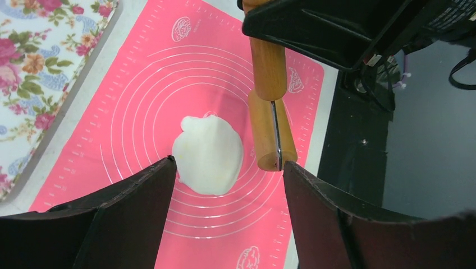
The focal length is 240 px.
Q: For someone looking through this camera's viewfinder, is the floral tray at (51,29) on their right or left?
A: left
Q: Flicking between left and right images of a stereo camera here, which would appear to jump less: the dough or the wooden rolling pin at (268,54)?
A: the dough
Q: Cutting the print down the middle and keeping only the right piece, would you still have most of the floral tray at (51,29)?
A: no
